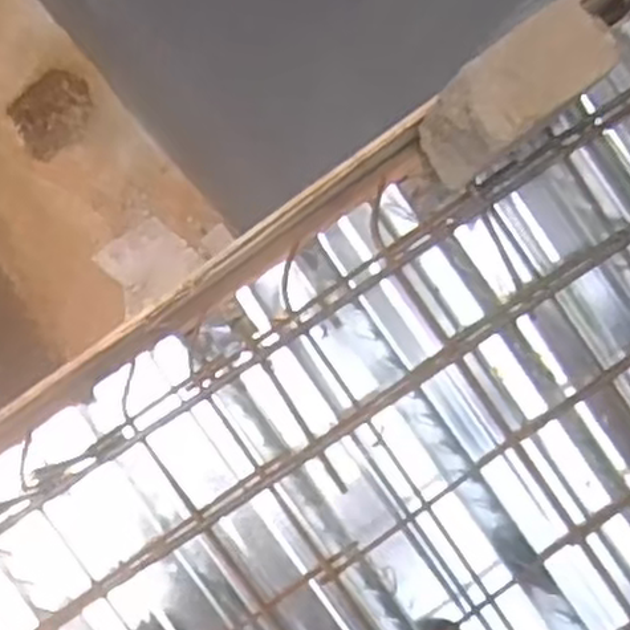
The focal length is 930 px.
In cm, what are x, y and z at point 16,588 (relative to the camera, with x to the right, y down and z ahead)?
(-37.4, 34.2, 114.0)

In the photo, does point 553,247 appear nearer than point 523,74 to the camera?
No

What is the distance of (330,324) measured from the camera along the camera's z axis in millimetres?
1274

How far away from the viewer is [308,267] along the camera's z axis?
1268 mm

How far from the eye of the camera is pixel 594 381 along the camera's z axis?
49.48 inches

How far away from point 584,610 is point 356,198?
24.80 inches

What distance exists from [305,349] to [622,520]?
1.560ft

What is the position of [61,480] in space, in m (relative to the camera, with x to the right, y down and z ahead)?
(-0.314, 0.205, 1.138)

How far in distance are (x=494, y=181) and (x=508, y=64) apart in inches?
9.93

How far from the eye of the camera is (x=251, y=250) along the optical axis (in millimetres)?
1168

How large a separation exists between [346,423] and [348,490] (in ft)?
0.330

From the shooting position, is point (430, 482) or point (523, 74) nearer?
point (523, 74)

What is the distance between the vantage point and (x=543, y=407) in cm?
122.3

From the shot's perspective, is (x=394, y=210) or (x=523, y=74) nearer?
(x=523, y=74)

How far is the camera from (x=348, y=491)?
1.216 metres

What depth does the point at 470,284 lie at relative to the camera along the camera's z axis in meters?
1.222

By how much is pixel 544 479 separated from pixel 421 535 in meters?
0.180

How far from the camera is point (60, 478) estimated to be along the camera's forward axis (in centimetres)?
114.2

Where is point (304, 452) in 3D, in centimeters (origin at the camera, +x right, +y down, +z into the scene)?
(-1.4, 17.7, 118.1)

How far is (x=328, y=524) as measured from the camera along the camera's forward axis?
1250 millimetres

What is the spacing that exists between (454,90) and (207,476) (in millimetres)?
549
